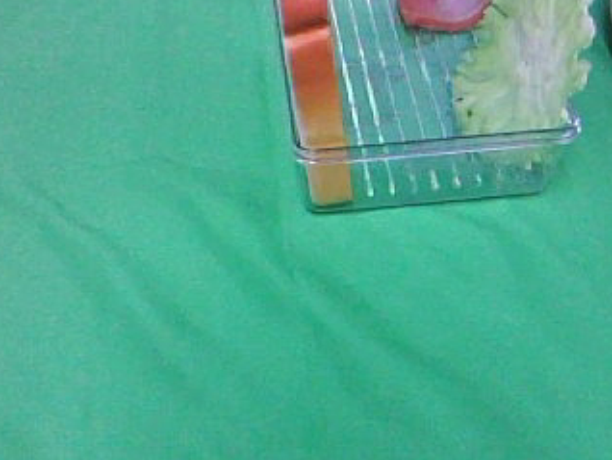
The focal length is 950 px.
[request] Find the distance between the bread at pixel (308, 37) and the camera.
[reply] 38.8cm.
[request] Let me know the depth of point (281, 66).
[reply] 52.7cm.
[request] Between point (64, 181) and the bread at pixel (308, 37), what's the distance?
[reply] 15.9cm.
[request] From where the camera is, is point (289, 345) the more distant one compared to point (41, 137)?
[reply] Nope.
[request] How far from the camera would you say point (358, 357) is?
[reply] 41.2cm.
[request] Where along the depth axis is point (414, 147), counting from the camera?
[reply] 42.7cm.
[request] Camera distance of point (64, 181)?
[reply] 47.4cm.
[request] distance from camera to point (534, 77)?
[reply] 47.4cm.
